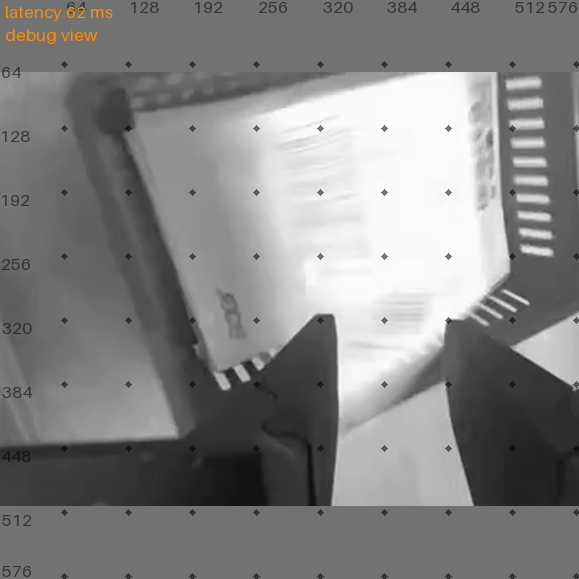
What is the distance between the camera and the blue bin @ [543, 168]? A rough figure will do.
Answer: About 0.19 m.
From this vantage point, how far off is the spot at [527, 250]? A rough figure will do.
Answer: About 0.20 m.
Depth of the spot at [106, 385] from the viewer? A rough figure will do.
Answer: About 0.19 m.
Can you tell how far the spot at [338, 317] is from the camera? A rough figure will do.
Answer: About 0.18 m.
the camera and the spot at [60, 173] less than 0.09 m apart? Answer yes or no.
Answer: No.
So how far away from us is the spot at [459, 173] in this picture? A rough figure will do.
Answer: About 0.19 m.
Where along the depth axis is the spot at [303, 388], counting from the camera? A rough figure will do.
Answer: About 0.07 m.
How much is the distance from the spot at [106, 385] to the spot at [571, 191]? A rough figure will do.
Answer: About 0.18 m.
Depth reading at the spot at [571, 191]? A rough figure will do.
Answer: About 0.18 m.
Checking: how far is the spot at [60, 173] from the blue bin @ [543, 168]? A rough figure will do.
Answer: About 0.16 m.
